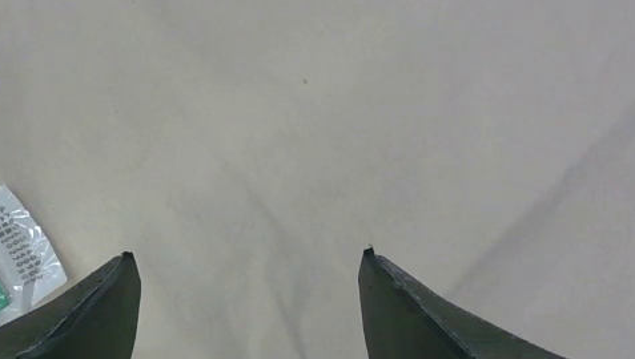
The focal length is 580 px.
### How far away from the viewer does pixel (1, 36) sit?
A. 17.3 cm
B. 29.5 cm
B. 29.5 cm

### Camera distance of pixel (20, 100)?
A. 124.2 cm
B. 28.6 cm
C. 59.7 cm
B. 28.6 cm

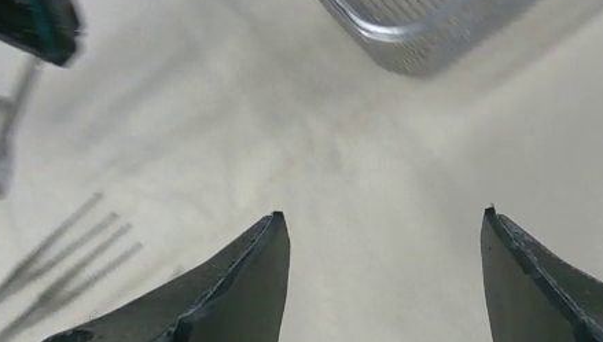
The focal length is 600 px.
### How far away from the viewer does pixel (234, 154) sit?
A. 32.9 cm
B. 58.1 cm
A. 32.9 cm

### Camera distance of pixel (595, 6)?
A. 12.9 cm
B. 45.4 cm
C. 19.6 cm
D. 29.9 cm
D. 29.9 cm

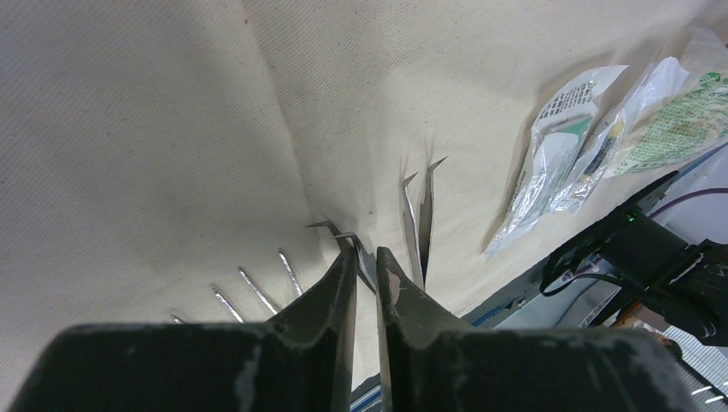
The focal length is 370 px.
### How far away from the viewer does pixel (84, 147) sit?
A. 14.3 cm
B. 7.8 cm
B. 7.8 cm

### Camera distance of pixel (591, 130)?
A. 20.4 cm
B. 93.7 cm
C. 43.7 cm
D. 9.5 cm
A. 20.4 cm

